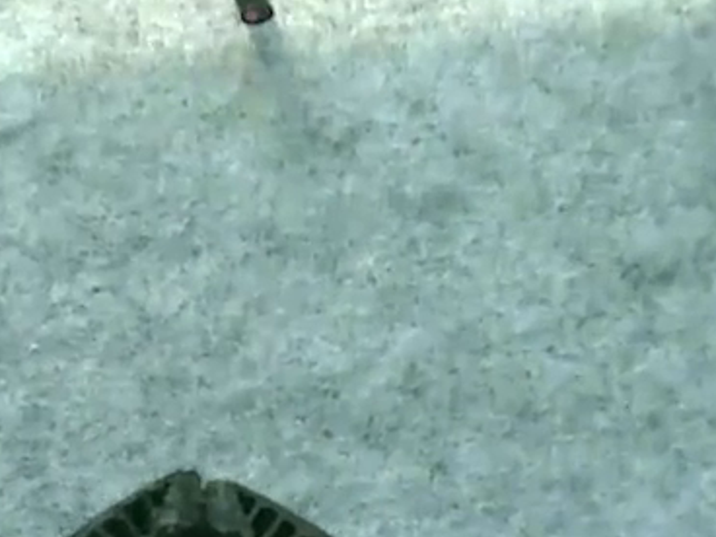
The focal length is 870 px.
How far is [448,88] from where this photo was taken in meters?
0.16

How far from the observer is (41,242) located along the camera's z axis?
0.512 ft

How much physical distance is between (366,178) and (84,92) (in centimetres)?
5.5

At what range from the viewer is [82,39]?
167 millimetres

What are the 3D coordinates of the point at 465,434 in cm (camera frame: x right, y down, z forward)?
(1.8, 2.8, 14.8)

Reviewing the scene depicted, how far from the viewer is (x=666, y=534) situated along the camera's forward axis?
0.14 metres

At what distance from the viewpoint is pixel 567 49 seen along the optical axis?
16.6 centimetres

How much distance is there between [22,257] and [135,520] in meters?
0.06

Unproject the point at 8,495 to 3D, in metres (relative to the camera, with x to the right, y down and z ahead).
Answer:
(-0.060, 0.039, 0.144)

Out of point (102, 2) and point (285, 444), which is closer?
point (285, 444)

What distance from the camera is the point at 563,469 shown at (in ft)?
0.48

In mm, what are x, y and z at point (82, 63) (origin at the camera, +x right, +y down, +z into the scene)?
(-52, -39, 165)

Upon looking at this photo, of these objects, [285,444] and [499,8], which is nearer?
[285,444]

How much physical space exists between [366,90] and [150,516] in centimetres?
8.8

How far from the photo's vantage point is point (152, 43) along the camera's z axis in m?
0.17

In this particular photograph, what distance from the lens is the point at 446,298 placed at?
0.15m

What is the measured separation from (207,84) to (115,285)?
0.04m

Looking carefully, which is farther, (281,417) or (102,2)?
(102,2)

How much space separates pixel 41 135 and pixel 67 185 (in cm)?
1.1

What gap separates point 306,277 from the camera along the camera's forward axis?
0.15 meters

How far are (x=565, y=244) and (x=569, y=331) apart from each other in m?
0.01
